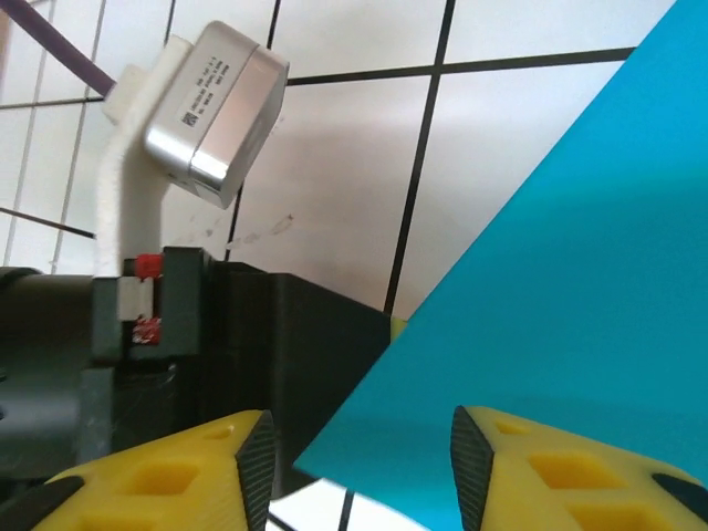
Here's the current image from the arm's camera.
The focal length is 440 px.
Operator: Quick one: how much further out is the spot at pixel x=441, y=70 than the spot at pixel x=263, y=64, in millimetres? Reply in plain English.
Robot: The additional distance from the camera to the spot at pixel x=441, y=70, beyond the spot at pixel x=263, y=64, is 53 millimeters.
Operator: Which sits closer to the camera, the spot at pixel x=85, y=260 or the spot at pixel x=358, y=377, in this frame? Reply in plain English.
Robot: For the spot at pixel x=85, y=260 versus the spot at pixel x=358, y=377, closer to the camera is the spot at pixel x=358, y=377.
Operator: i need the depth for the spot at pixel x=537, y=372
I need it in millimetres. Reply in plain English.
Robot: The z-distance from the camera to the spot at pixel x=537, y=372 is 130 millimeters.
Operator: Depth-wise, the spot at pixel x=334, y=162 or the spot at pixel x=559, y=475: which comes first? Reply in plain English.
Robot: Looking at the spot at pixel x=334, y=162 and the spot at pixel x=559, y=475, the camera sits closer to the spot at pixel x=559, y=475.
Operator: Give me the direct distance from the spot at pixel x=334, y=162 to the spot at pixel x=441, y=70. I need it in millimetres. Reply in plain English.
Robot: The estimated distance from the spot at pixel x=441, y=70 to the spot at pixel x=334, y=162 is 58 millimeters.
